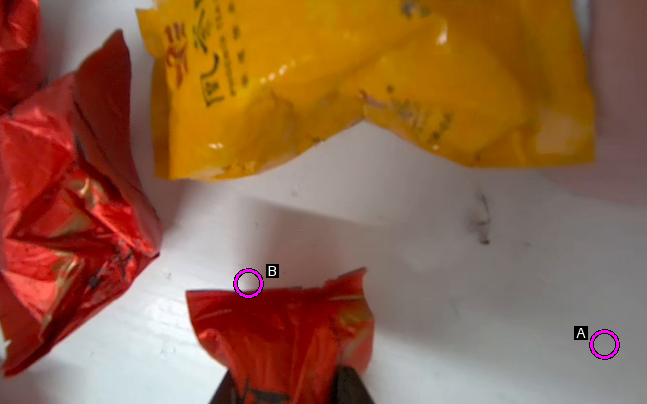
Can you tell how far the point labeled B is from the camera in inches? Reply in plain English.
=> Along the camera's viewing axis, the point labeled B is 4.7 inches out.
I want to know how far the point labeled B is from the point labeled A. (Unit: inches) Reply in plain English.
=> The point labeled B and the point labeled A sit about 4.8 inches from each other.
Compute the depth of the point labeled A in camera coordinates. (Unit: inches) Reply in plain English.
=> The camera depth at the point labeled A is 4.8 inches.
